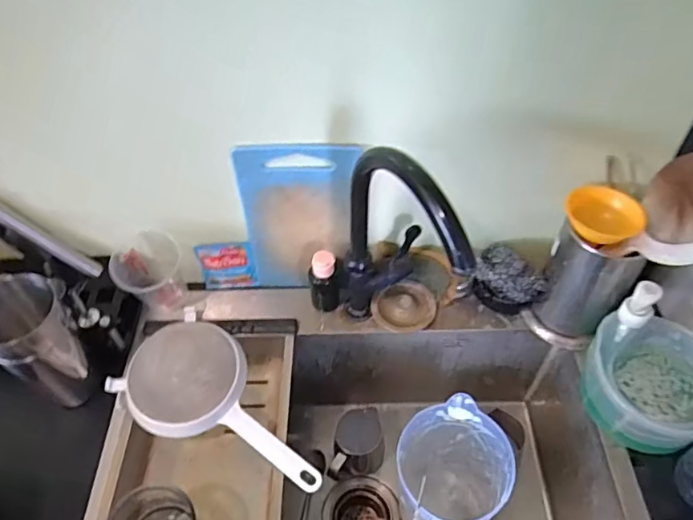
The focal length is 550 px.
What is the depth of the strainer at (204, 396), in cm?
63.3
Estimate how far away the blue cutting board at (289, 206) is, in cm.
68.8
